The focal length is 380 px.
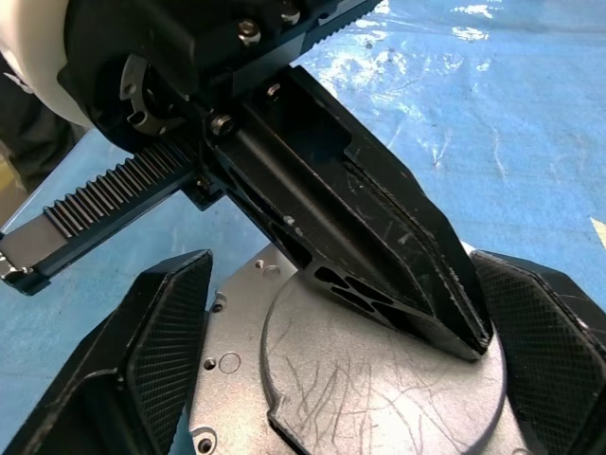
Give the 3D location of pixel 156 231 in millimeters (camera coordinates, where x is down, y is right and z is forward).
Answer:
(1, -66, 171)

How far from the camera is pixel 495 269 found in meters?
0.08

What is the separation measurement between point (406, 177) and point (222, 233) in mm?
109

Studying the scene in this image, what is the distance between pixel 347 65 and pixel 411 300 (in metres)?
0.23

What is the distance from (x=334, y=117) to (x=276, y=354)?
0.05 meters

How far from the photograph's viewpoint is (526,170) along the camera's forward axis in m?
0.19

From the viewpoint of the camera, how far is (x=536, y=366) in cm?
7.0

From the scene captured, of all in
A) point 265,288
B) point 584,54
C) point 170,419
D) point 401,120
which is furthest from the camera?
point 584,54

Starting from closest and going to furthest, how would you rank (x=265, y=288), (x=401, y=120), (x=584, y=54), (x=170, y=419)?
(x=170, y=419) < (x=265, y=288) < (x=401, y=120) < (x=584, y=54)

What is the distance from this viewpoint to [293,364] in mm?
78

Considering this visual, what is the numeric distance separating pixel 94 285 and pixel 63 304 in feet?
0.04

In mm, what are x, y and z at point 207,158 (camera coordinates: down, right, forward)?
(-16, -21, 84)

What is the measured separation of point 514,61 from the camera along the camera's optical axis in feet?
0.89

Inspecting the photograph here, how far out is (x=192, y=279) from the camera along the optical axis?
0.08 m

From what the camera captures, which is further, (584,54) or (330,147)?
(584,54)

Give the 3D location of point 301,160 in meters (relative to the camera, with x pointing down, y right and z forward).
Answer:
(-0.014, 0.000, 0.075)

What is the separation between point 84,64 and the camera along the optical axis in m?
0.07

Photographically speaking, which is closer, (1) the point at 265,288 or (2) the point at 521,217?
(1) the point at 265,288

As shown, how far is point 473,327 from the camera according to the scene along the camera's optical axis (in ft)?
0.25

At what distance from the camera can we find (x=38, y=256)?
0.07m

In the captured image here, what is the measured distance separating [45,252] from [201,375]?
0.04 meters

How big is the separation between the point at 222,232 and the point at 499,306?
0.12m

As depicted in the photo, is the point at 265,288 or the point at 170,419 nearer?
the point at 170,419
